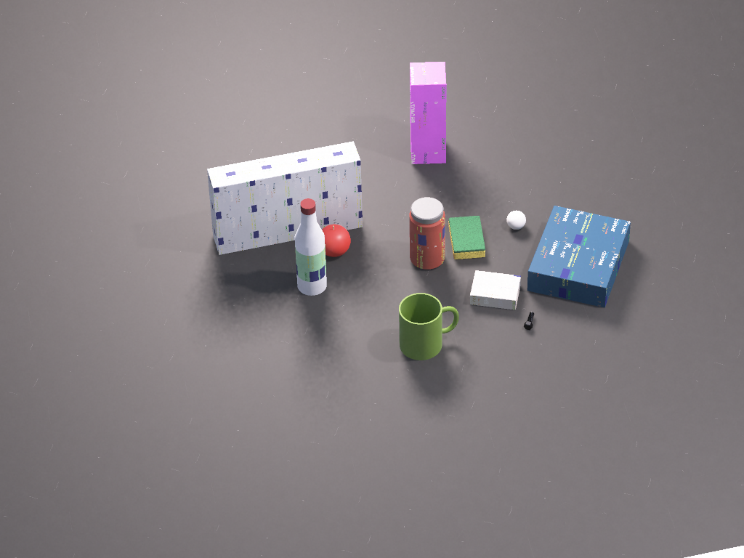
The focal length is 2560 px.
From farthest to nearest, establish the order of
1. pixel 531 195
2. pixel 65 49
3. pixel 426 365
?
pixel 65 49 > pixel 531 195 > pixel 426 365

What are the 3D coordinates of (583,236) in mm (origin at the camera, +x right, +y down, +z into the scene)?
(432, -87, 5229)

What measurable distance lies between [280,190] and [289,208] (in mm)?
56

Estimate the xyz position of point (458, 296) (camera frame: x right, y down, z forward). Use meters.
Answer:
(0.176, 0.036, 5.197)

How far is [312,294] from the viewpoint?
5206 mm

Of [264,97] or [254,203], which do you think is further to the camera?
[264,97]

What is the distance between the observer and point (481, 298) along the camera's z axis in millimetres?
5162

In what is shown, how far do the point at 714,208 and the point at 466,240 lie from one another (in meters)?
0.536

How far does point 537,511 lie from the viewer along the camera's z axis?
15.762 feet

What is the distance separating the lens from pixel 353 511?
481.4 cm

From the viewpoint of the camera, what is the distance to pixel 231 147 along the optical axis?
5522mm

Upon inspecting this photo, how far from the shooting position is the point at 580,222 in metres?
5.257

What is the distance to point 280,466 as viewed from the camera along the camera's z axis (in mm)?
4894

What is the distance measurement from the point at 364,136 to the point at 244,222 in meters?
0.427

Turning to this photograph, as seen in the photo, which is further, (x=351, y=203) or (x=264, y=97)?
(x=264, y=97)

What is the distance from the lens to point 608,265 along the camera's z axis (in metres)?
5.170

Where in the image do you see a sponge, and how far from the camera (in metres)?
[466, 237], 5.279 metres

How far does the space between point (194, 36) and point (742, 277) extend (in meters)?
1.395
